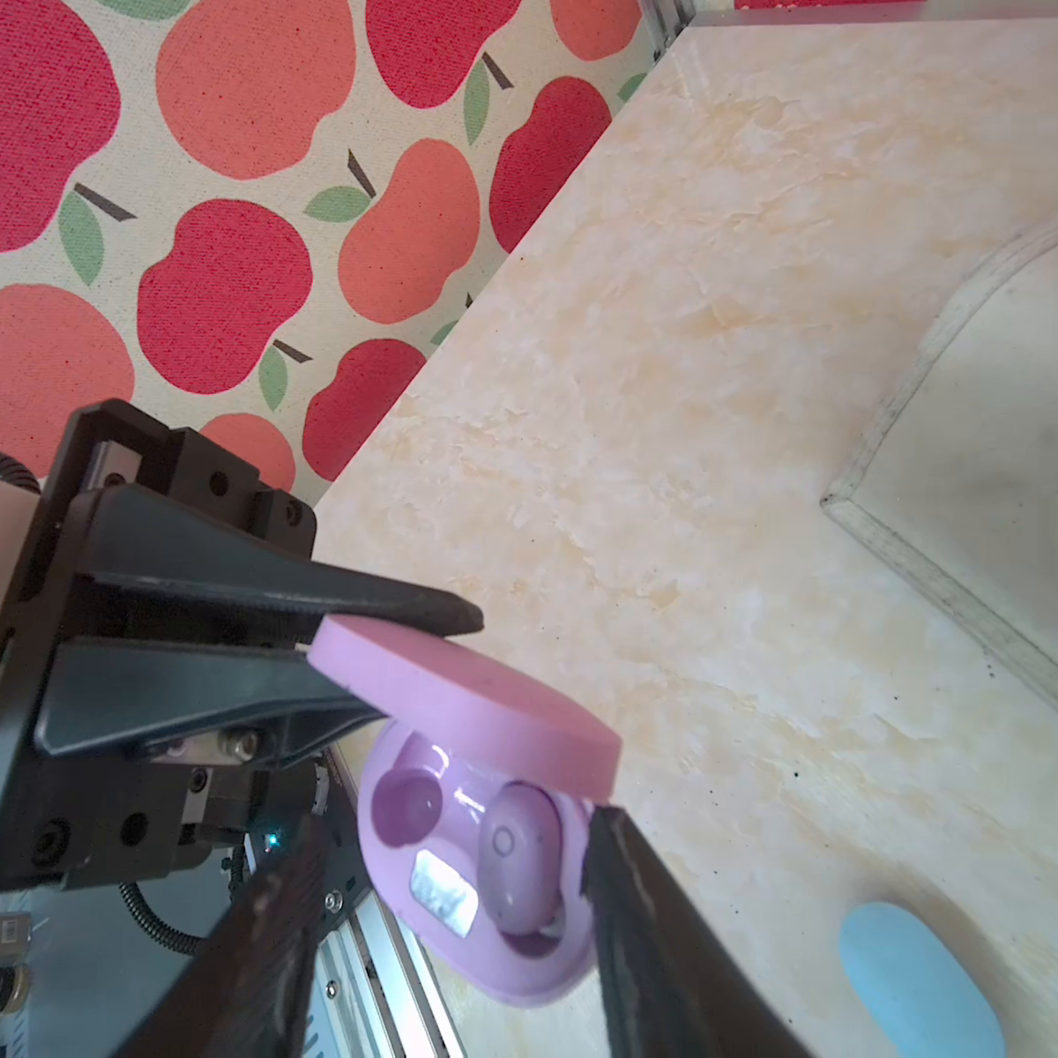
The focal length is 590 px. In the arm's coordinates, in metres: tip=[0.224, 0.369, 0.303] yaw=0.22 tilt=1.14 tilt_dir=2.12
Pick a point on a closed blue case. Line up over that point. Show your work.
Closed blue case: pixel (918, 981)
Going straight down, the gripper lands at: (477, 851)
Offset right in the image ≈ 0.045 m
Offset up in the image ≈ -0.028 m
Image right, in the arm's axes = (cos(yaw), sin(yaw)) = (cos(0.22), sin(0.22)) = (0.976, 0.218)
Image up, in the arm's axes = (-sin(yaw), cos(yaw)) = (-0.218, 0.976)
Move = offset right × image right + offset up × image up = 0.045 × (0.976, 0.218) + (-0.028) × (-0.218, 0.976) = (0.050, -0.018) m
Target = tip + move = (0.224, 0.369) + (0.050, -0.018) = (0.274, 0.351) m
Length of the move = √(0.050² + (-0.018)²) = 0.053 m
Lined up already (within 0.02 m)? 0.053 ≥ 0.02, so no
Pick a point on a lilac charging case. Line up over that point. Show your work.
Lilac charging case: pixel (459, 923)
Going straight down, the gripper lands at: (477, 851)
Offset right in the image ≈ -0.007 m
Offset up in the image ≈ -0.010 m
Image right, in the arm's axes = (cos(yaw), sin(yaw)) = (cos(0.22), sin(0.22)) = (0.976, 0.218)
Image up, in the arm's axes = (-sin(yaw), cos(yaw)) = (-0.218, 0.976)
Move = offset right × image right + offset up × image up = -0.007 × (0.976, 0.218) + (-0.010) × (-0.218, 0.976) = (-0.005, -0.011) m
Target = tip + move = (0.224, 0.369) + (-0.005, -0.011) = (0.219, 0.358) m
Length of the move = √((-0.005)² + (-0.011)²) = 0.012 m
Lined up already (within 0.02 m)? 0.012 < 0.02, so yes
